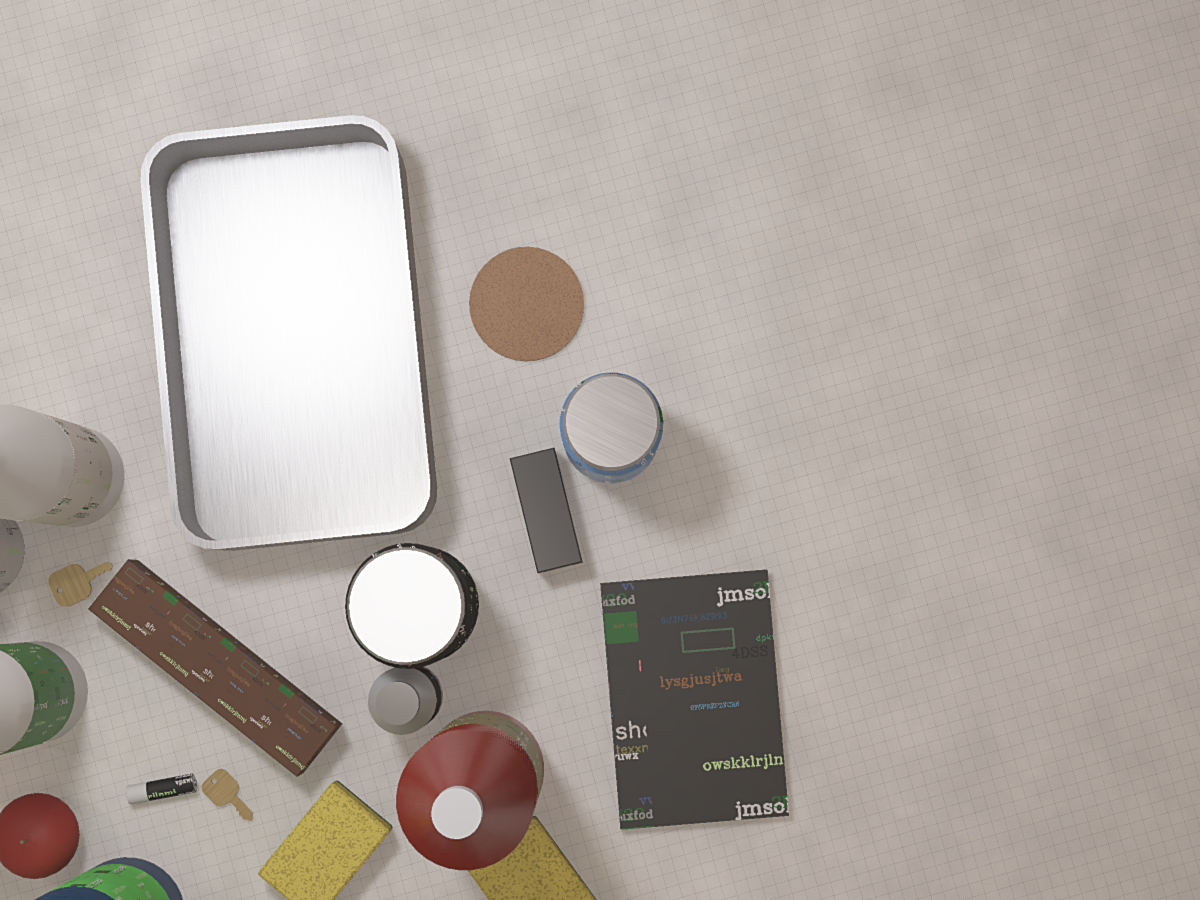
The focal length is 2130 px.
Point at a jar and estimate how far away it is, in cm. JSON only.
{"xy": [411, 605], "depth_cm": 146.4}
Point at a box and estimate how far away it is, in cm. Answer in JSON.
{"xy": [215, 666], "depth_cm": 155.2}
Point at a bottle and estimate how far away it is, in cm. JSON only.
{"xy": [405, 699], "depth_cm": 148.0}
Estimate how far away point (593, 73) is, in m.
1.617
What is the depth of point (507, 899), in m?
1.551
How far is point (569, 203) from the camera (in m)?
1.610
